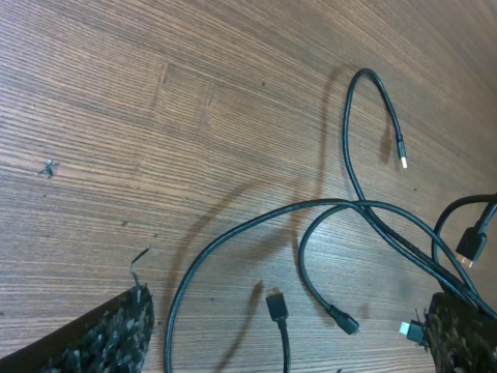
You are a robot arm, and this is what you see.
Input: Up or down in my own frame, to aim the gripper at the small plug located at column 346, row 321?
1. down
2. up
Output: 1.
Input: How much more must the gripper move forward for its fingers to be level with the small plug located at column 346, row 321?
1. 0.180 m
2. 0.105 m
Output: 1.
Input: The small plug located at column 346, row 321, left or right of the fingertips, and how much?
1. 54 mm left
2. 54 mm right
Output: 2.
